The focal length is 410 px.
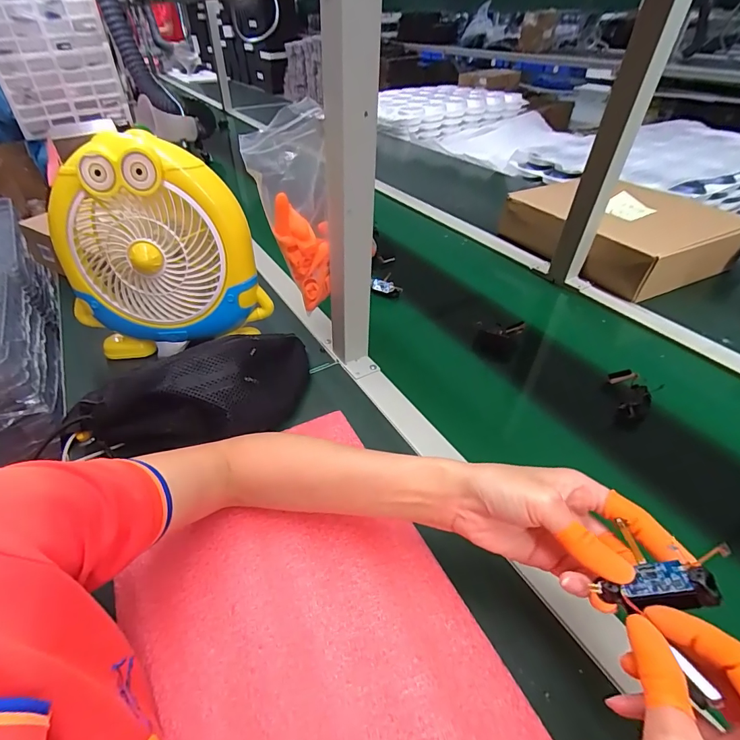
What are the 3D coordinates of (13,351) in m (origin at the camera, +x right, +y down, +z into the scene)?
(-0.463, -0.024, 0.487)

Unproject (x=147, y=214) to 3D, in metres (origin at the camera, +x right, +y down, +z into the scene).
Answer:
(-0.260, -0.179, 0.456)

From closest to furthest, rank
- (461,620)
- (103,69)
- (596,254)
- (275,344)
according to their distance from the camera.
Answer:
(461,620) < (275,344) < (596,254) < (103,69)

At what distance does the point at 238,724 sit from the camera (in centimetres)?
26.6

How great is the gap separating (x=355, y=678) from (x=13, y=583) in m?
0.232

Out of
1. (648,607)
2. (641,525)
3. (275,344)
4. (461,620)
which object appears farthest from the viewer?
(275,344)

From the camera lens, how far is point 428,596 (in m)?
0.333

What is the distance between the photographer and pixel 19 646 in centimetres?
15.7

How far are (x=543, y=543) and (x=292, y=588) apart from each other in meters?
0.200

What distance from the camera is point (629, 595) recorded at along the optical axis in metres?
0.234

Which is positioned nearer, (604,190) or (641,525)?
(641,525)

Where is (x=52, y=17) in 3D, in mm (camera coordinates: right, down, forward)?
(-1255, -1385, 1540)

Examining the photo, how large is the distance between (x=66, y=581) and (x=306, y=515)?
0.216m

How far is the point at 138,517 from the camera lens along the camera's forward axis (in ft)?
0.798

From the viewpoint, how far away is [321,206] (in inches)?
19.03

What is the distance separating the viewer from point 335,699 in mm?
279

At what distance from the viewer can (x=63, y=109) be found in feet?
5.393

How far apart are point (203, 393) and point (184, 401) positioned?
2.3 cm

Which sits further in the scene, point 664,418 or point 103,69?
point 103,69

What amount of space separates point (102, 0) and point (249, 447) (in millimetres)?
1762

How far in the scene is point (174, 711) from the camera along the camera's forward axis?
0.881 feet

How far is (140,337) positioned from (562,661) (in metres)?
0.586

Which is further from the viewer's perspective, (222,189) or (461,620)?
(222,189)
